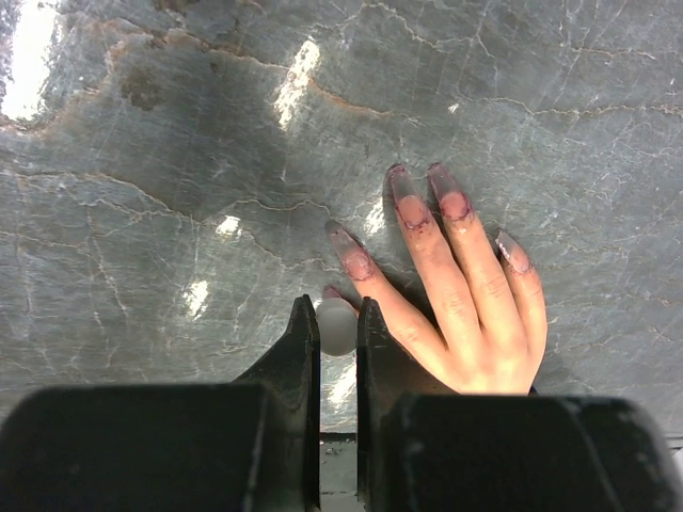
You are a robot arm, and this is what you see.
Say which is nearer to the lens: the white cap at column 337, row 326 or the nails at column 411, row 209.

the white cap

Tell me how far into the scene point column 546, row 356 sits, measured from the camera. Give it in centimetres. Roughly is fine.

30 cm

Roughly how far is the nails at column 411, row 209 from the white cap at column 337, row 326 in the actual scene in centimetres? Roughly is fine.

5 cm

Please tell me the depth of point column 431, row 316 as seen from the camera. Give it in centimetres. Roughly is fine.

21 cm

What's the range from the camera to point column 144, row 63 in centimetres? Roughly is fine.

11 cm

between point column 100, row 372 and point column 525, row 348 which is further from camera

point column 525, row 348

